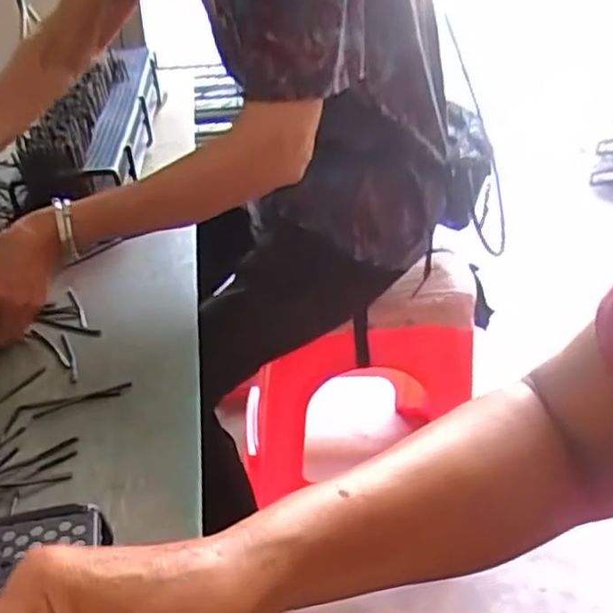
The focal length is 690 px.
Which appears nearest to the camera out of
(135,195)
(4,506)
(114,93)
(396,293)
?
(4,506)

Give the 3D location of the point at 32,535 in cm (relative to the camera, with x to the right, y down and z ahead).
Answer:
(-16.4, 13.6, 37.5)

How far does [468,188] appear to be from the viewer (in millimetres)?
1002

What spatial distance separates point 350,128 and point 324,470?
79.8 cm

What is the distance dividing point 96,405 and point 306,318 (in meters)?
0.374

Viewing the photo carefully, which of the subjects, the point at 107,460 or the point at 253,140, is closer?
the point at 107,460

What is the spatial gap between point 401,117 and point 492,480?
0.649 m

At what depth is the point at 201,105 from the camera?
101.09 inches

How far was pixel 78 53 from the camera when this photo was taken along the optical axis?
40.15 inches

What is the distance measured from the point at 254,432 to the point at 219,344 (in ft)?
1.285

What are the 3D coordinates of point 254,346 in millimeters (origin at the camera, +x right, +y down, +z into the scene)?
(-71, 56, 906)

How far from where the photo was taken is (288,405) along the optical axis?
1.101m

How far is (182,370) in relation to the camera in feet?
2.271

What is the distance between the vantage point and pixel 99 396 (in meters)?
0.626

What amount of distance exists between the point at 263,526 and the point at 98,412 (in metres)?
0.383

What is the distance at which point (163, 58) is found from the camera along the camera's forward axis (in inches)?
90.09

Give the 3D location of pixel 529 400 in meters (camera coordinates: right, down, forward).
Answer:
(0.112, 0.051, 0.373)

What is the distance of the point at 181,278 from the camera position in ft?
2.760

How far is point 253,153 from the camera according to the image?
670 millimetres

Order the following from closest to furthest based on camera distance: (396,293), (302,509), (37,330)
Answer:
(302,509)
(37,330)
(396,293)

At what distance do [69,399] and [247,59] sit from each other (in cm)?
61.5

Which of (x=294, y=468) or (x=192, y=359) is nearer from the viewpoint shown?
(x=192, y=359)
